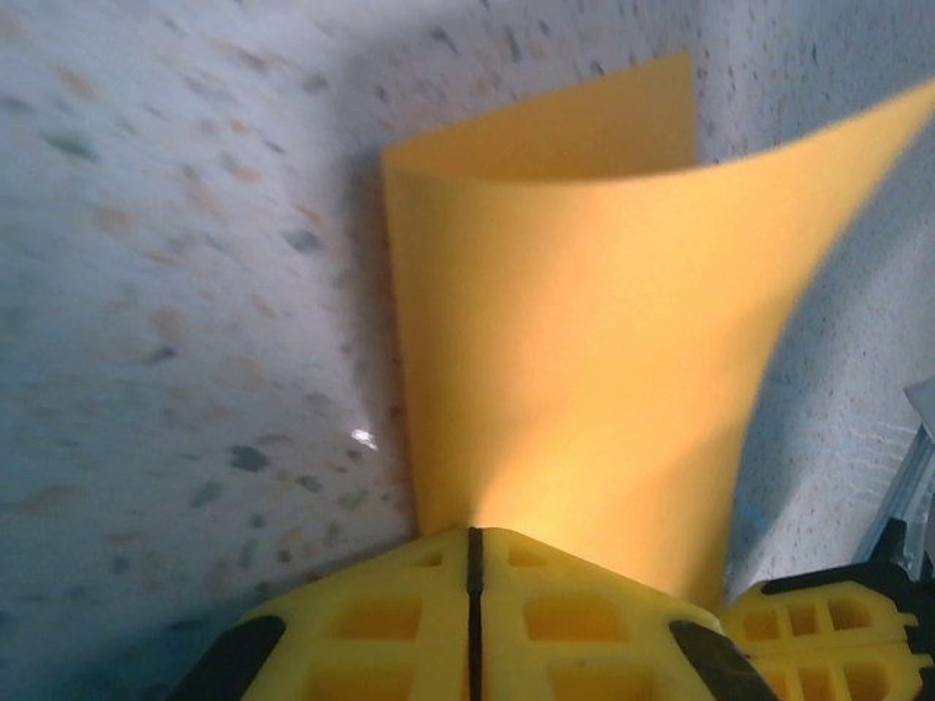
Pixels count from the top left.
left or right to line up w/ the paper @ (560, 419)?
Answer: right
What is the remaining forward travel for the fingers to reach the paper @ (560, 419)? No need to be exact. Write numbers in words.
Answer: seventeen millimetres
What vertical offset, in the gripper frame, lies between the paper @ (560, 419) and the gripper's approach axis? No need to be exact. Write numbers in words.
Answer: up by sixteen millimetres
